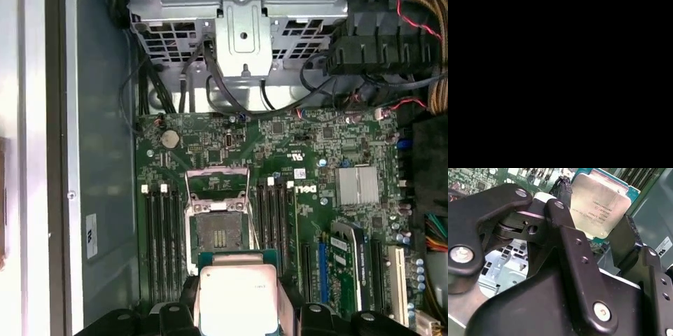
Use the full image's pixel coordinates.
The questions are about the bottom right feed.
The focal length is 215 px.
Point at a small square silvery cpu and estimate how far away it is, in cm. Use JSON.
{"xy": [600, 204], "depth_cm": 15.0}
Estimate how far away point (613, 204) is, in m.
0.150
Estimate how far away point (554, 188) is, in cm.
15.2
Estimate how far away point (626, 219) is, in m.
0.151
